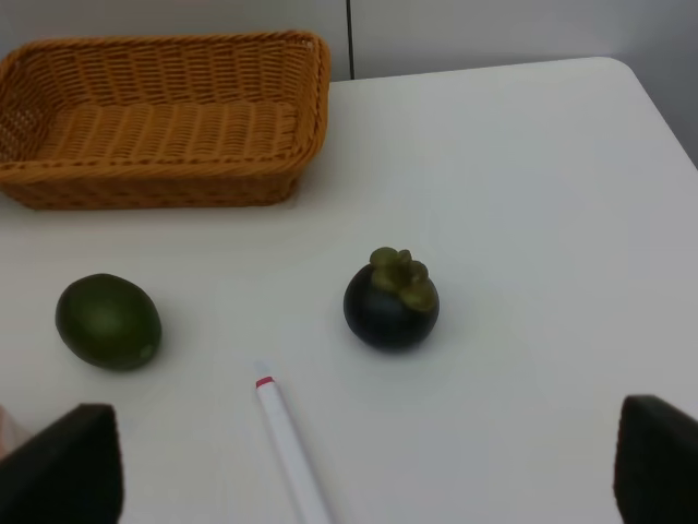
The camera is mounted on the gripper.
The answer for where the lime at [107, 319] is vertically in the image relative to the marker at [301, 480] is up.
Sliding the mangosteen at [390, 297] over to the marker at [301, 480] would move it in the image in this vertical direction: down.
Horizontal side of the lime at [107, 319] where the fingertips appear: right
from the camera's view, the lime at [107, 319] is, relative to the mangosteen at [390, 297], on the left.
